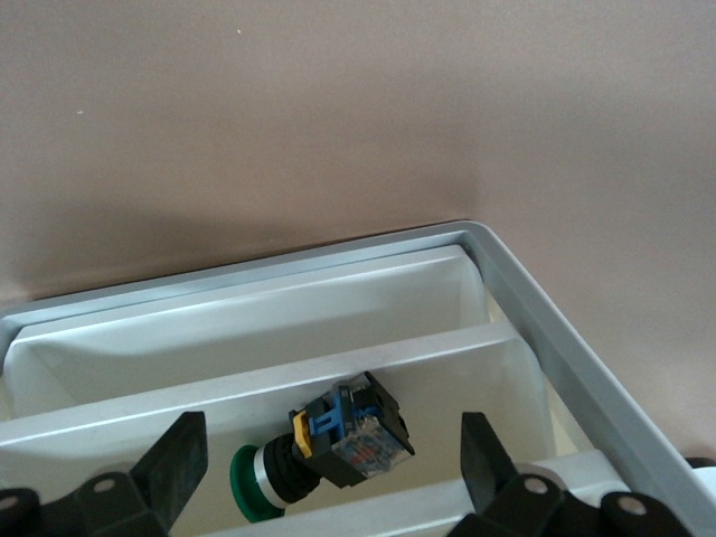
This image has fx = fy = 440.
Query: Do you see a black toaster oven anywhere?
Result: no
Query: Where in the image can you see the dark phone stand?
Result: not found
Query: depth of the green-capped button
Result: 19.2 centimetres
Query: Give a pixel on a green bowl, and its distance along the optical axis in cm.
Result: not in view
